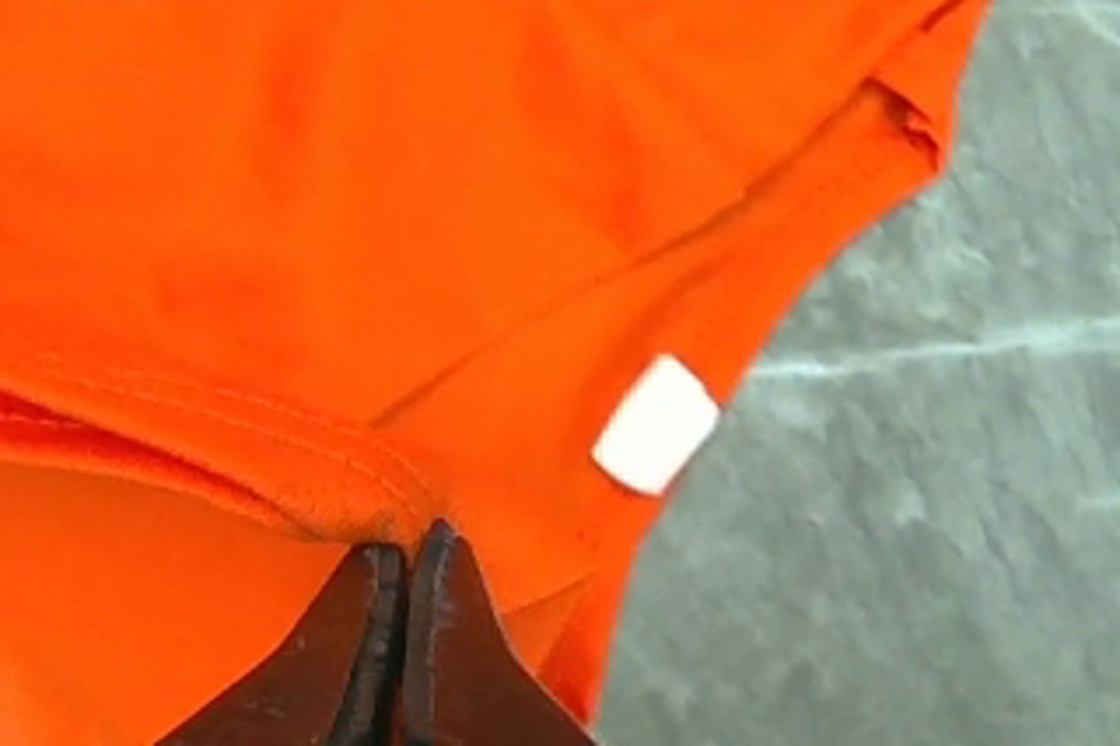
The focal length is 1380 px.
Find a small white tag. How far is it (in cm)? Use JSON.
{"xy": [663, 422], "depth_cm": 28.7}
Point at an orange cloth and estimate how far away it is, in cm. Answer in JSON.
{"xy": [33, 103], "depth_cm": 23.8}
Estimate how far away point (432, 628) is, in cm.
11.4
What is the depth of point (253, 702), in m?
0.097
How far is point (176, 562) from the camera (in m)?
0.229
